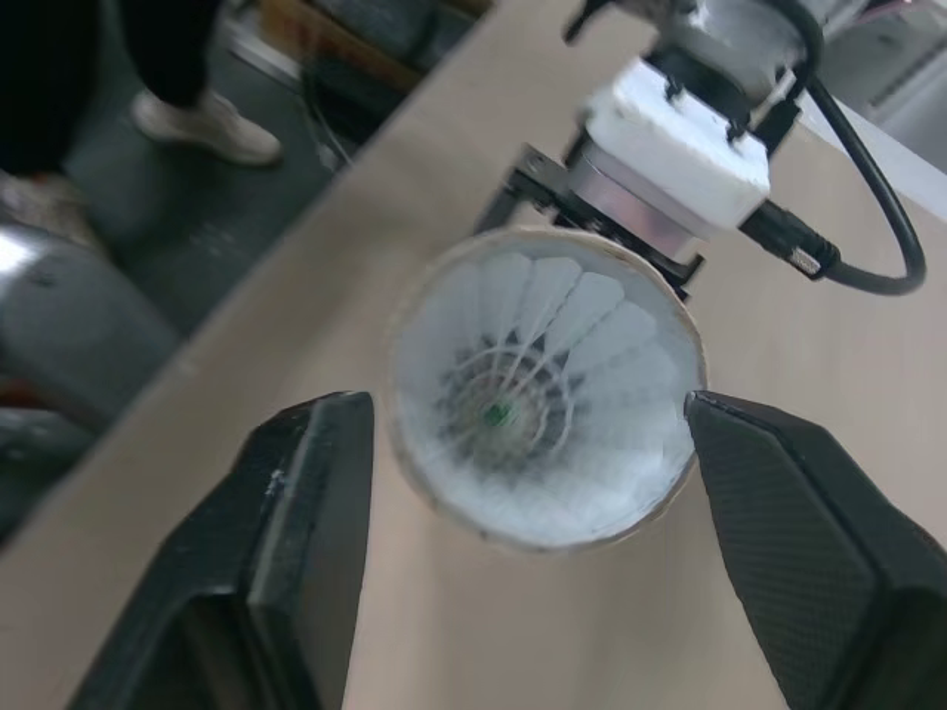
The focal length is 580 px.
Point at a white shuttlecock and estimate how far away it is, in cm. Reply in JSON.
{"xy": [548, 355], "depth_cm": 15.1}
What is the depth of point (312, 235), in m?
0.276
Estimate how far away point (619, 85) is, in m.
0.138
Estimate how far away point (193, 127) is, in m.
1.086
